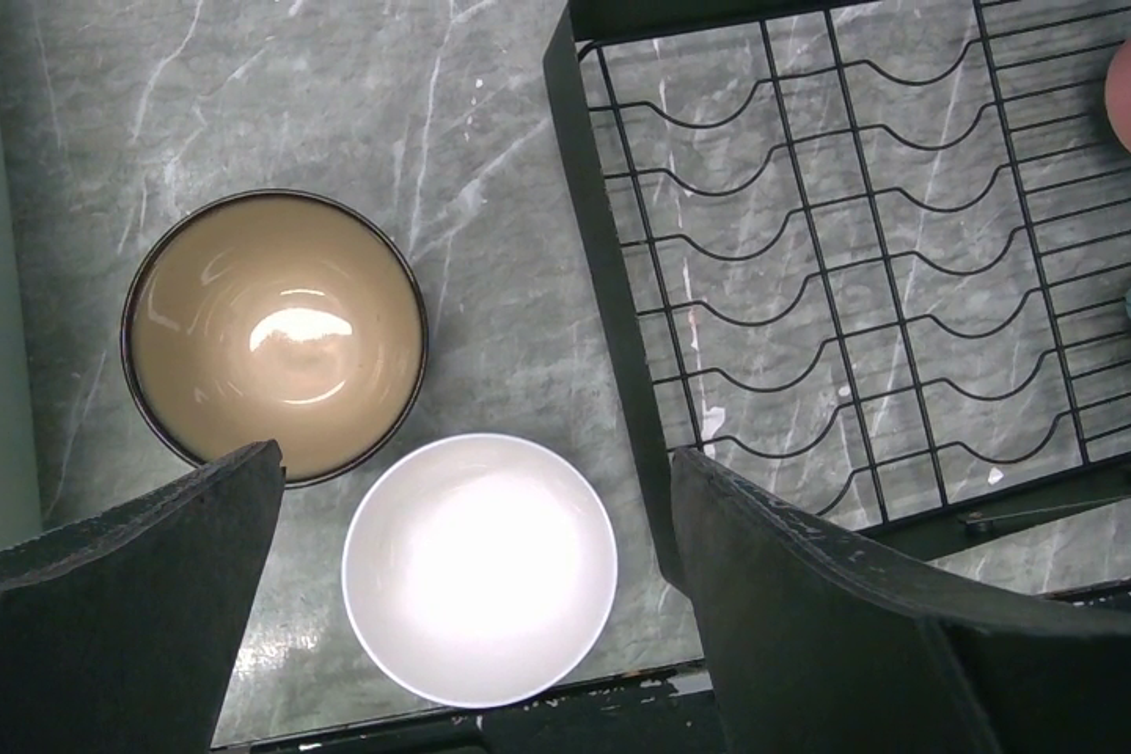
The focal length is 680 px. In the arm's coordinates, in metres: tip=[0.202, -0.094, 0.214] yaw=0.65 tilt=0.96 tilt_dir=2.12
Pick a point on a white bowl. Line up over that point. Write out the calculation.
White bowl: pixel (481, 556)
Spot straight below the gripper: (436, 443)
Gap right in the image ~ 0.027 m
Gap up in the image ~ -0.058 m
Image right, in the arm's axes = (cos(yaw), sin(yaw)) = (cos(0.65), sin(0.65)) = (0.796, 0.605)
Image up, in the arm's axes = (-sin(yaw), cos(yaw)) = (-0.605, 0.796)
Move = gap right * image right + gap up * image up = 0.027 * (0.796, 0.605) + (-0.058) * (-0.605, 0.796) = (0.057, -0.030) m
New position = tip + move = (0.202, -0.094) + (0.057, -0.030) = (0.259, -0.124) m
Distance to move = sqrt(0.057**2 + (-0.030)**2) = 0.064 m
Lined up before the move (within 0.02 m)? 0.064 >= 0.02, so no
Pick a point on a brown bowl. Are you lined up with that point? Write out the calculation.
Brown bowl: pixel (274, 333)
Spot straight below the gripper: (436, 443)
Gap right in the image ~ -0.077 m
Gap up in the image ~ 0.051 m
Image right, in the arm's axes = (cos(yaw), sin(yaw)) = (cos(0.65), sin(0.65)) = (0.796, 0.605)
Image up, in the arm's axes = (-sin(yaw), cos(yaw)) = (-0.605, 0.796)
Move = gap right * image right + gap up * image up = -0.077 * (0.796, 0.605) + 0.051 * (-0.605, 0.796) = (-0.092, -0.006) m
New position = tip + move = (0.202, -0.094) + (-0.092, -0.006) = (0.110, -0.100) m
Distance to move = sqrt((-0.092)**2 + (-0.006)**2) = 0.092 m
Lined up (within 0.02 m)? 0.092 >= 0.02, so no
